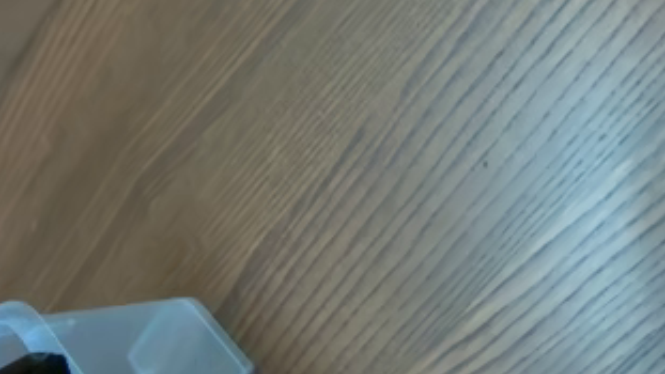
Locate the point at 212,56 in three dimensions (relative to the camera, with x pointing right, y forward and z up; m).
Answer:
(-0.078, 0.463, 0.087)

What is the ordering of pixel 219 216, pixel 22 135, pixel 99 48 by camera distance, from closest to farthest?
pixel 219 216 < pixel 99 48 < pixel 22 135

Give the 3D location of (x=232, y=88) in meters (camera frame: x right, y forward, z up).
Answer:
(-0.064, 0.457, 0.065)

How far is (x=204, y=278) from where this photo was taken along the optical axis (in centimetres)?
47.5

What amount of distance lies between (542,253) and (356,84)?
145mm

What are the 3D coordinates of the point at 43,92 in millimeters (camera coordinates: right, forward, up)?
(-217, 542, 72)

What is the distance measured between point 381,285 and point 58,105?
0.950 feet

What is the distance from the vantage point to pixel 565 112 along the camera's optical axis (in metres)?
0.35

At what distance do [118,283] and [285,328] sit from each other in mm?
141

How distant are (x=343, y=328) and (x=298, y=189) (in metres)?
0.09

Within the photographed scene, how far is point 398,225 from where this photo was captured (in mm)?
403

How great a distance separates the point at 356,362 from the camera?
0.42m

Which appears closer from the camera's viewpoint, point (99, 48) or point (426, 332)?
point (426, 332)

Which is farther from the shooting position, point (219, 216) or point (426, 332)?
point (219, 216)

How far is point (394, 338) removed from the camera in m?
0.41

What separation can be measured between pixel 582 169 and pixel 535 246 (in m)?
0.05

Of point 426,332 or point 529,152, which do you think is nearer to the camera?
point 529,152

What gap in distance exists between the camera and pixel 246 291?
458 mm

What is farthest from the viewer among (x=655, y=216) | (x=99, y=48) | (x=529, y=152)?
(x=99, y=48)

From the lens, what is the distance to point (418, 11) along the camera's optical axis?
0.39m

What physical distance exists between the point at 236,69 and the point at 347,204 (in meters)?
0.12

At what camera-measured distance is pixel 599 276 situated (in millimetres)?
349

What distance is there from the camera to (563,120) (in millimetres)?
354
